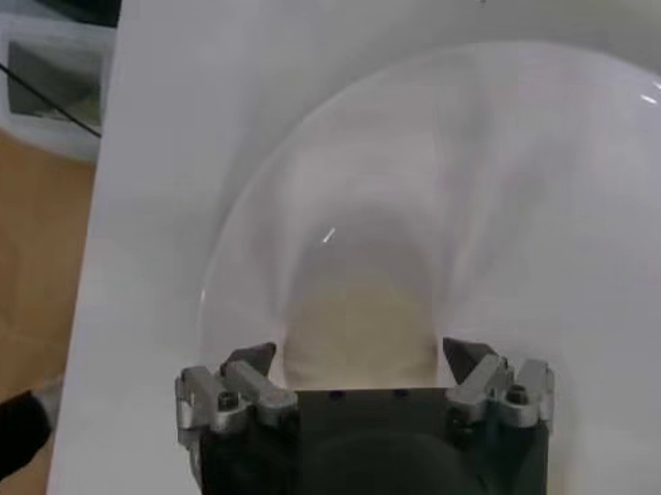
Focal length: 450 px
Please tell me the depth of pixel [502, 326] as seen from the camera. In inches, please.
9.4 in

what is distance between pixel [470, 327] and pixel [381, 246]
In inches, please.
2.6 in

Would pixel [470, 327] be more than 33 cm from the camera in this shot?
no

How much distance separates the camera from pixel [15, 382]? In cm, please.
103.8 cm

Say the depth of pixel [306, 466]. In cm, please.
12.5 cm

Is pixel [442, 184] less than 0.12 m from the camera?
no

